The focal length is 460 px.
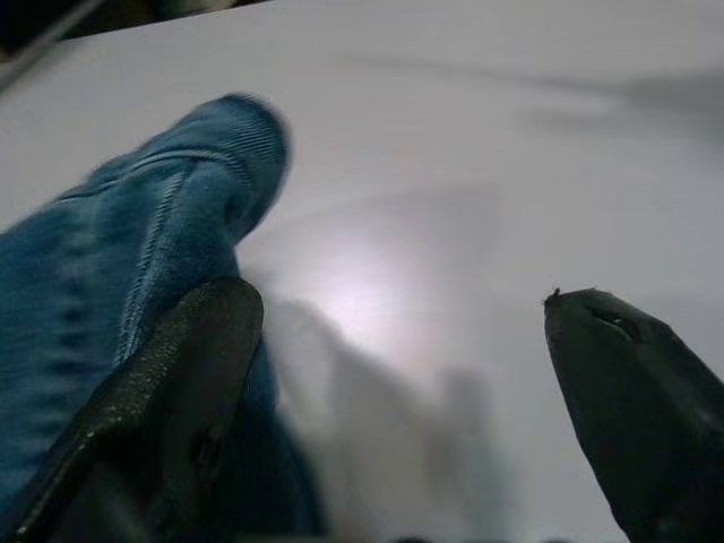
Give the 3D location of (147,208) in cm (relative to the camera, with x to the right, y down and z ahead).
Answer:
(-4.8, -1.4, 10.2)

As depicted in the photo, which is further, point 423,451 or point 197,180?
point 423,451

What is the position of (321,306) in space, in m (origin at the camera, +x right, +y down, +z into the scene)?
(-0.020, 0.015, 0.208)

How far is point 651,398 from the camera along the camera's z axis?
67mm

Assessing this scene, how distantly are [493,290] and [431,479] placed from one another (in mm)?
77

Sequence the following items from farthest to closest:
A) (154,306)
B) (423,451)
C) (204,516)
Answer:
(423,451) → (154,306) → (204,516)

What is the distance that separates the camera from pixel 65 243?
11.3 centimetres

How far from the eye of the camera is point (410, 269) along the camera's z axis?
0.21 meters

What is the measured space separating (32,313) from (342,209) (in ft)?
0.50

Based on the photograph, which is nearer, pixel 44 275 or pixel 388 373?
pixel 44 275

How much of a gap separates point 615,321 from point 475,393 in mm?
92

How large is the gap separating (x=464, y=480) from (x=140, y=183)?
12.7 cm

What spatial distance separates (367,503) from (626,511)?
97mm

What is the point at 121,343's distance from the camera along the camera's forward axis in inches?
3.96

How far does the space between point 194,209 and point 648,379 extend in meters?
0.09

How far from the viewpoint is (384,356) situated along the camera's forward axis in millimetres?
183

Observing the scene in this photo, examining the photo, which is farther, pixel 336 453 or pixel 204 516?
pixel 336 453

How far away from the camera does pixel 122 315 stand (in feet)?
0.33

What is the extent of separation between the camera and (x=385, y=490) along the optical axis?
0.501ft

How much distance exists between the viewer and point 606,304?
0.278ft

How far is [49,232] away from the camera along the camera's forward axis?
0.12 metres

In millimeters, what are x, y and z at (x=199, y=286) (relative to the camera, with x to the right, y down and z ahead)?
(-32, 3, 88)

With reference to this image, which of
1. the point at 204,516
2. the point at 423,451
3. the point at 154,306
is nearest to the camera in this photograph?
the point at 204,516
